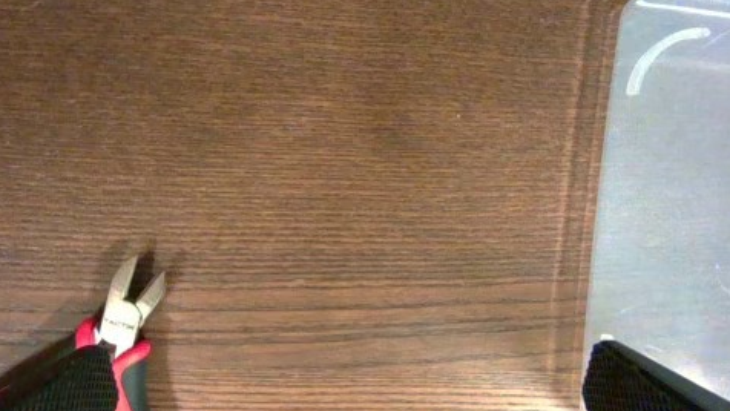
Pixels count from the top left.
**What's the range from the camera to point <577, 249>? In inches, please. Digits only.**
7

**Check: point <166, 341> nearer than 10 inches to camera?**
Yes.

**Tell me the distance from the camera to point <312, 284>. In inches, please. Digits only.**
7

**For this image, determine the depth of point <528, 391>. In inches, please. Digits only.**
7

**How far away from the viewer does point <606, 43> sit? In inches, please. Digits only.**
7

**Camera-to-point <244, 348> range? In inches, please. Digits only.**
7

**What is the depth value of point <532, 187>? In inches, please. Digits only.**
7

